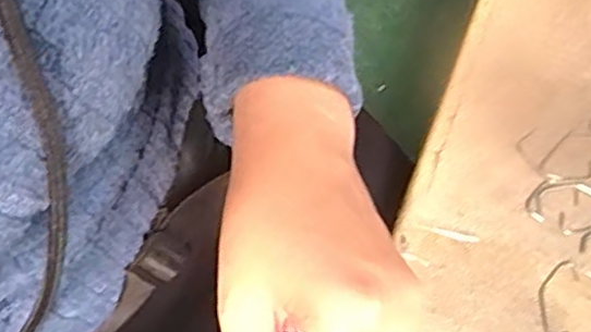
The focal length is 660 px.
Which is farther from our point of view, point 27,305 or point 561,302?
point 561,302

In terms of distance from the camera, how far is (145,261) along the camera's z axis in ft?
1.049

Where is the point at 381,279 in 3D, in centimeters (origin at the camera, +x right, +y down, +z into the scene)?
(2.7, 3.6, 20.8)

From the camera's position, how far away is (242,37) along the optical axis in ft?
0.827

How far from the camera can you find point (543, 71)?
360 millimetres

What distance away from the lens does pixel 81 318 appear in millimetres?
305

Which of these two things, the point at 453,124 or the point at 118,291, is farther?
the point at 453,124

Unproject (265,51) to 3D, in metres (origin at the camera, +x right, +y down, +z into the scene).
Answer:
(-0.011, -0.042, 0.246)

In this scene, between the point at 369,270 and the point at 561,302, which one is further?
the point at 561,302

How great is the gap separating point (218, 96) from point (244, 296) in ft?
0.263

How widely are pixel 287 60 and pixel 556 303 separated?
0.191m

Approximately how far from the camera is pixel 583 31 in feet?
1.196

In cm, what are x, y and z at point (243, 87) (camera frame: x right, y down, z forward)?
(-1.9, -2.9, 24.7)

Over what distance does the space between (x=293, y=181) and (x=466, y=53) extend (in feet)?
0.595

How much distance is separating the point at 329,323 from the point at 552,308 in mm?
175

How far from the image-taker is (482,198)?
0.344 metres

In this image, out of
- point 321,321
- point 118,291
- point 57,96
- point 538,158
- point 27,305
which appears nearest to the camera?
point 57,96

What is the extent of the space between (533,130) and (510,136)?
0.50 inches

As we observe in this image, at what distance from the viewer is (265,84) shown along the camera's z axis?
24.5 cm

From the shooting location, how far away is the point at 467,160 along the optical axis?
34.9 cm

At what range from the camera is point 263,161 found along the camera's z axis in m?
0.235

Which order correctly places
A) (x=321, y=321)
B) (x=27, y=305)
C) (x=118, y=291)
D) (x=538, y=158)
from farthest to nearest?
(x=538, y=158) → (x=118, y=291) → (x=27, y=305) → (x=321, y=321)

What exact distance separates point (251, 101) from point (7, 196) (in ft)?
0.305
